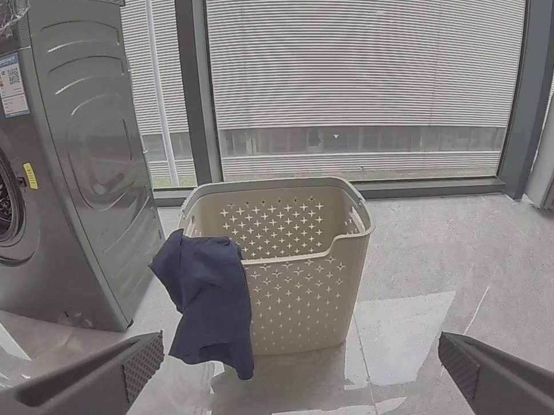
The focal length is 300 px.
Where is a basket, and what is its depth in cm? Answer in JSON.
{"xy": [292, 263], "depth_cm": 51.1}
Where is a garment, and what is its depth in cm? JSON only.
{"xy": [209, 304], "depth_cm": 45.9}
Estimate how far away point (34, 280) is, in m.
0.591
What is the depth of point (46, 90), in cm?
43.4
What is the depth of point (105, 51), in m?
0.617
